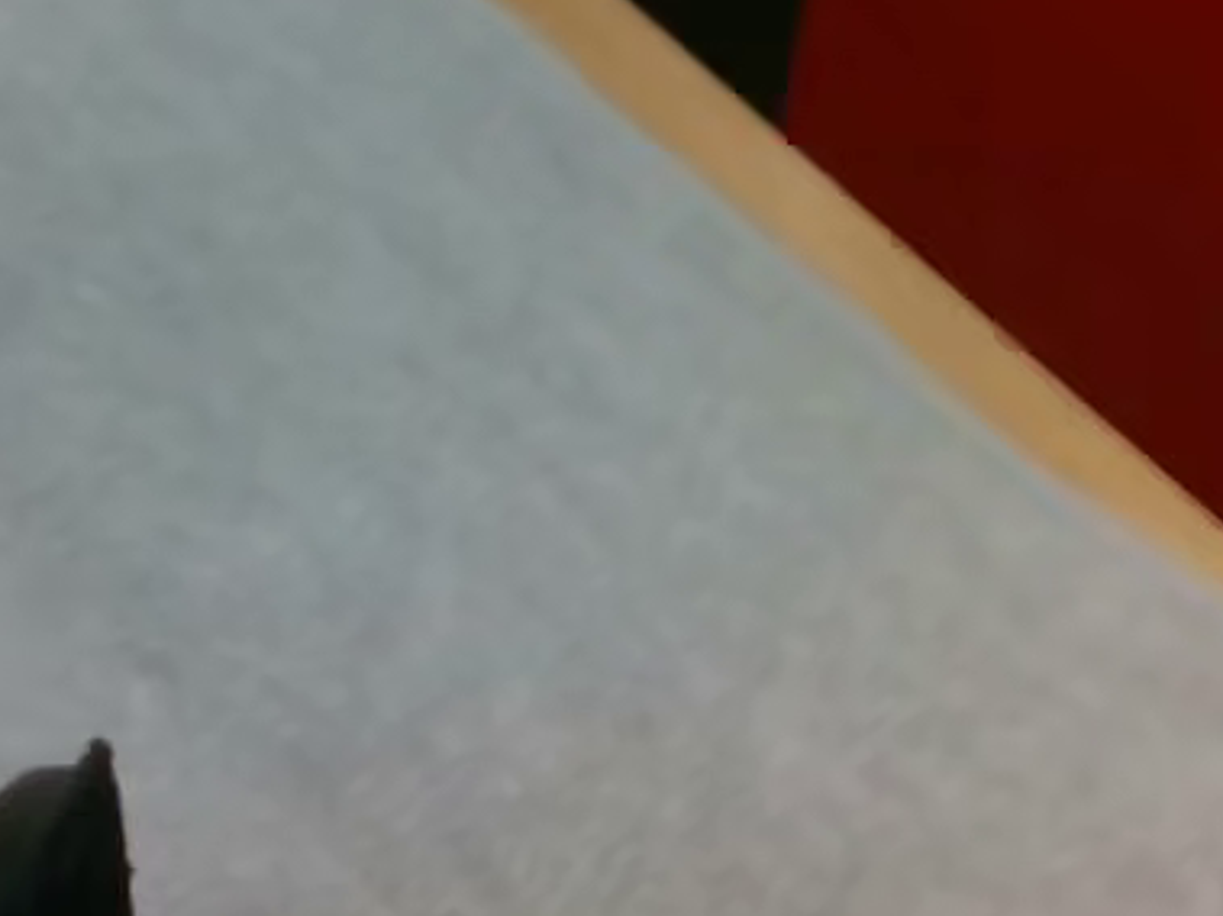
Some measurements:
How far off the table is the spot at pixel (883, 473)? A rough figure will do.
Roughly 0.00 m
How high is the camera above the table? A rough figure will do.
Roughly 0.38 m
